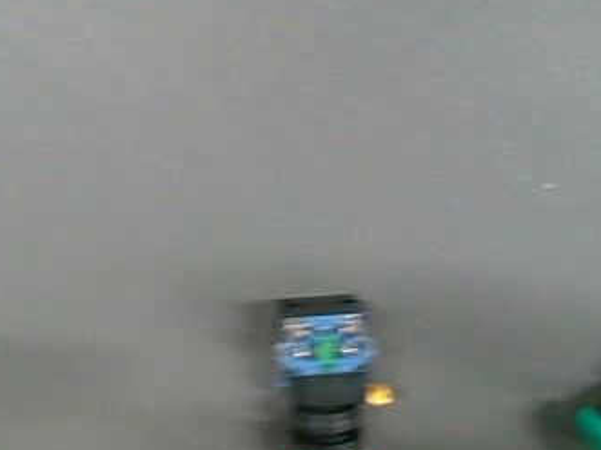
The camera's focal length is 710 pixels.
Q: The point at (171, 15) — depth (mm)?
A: 270
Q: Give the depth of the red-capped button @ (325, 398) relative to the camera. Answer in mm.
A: 273
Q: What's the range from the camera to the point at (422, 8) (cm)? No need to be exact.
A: 28
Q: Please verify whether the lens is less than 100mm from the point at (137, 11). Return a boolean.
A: False
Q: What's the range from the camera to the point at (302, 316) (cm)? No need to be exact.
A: 27
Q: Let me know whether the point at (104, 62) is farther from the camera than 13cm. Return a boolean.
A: True
